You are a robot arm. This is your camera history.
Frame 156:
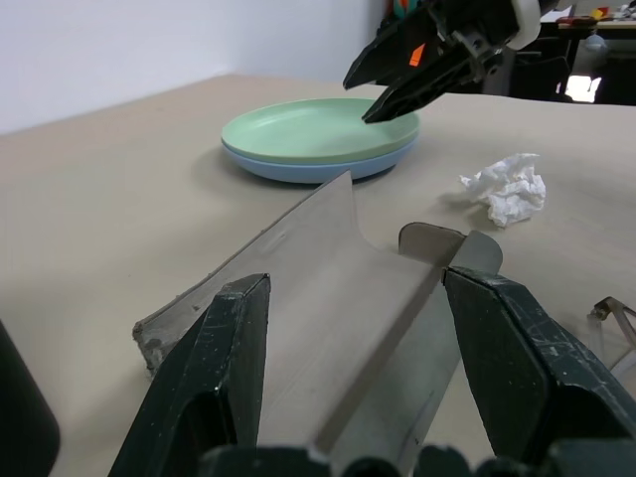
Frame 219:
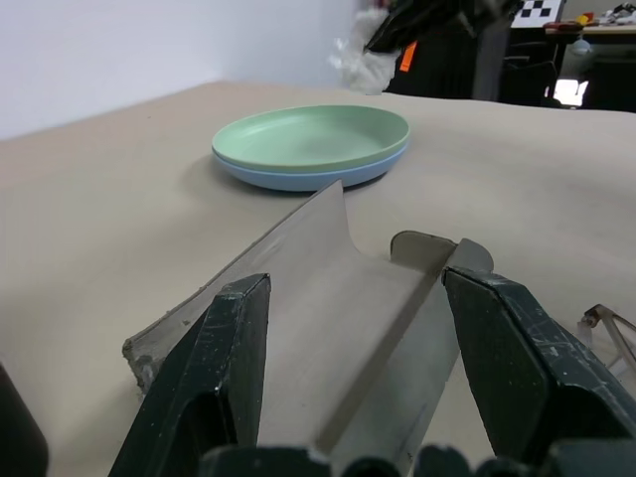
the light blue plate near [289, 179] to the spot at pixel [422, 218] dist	10.6 cm
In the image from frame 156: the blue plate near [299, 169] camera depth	30.6 cm
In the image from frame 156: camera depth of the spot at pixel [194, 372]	6.2 cm
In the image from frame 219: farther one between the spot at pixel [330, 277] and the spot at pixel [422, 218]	the spot at pixel [422, 218]
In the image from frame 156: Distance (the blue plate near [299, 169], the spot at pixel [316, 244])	11.7 cm
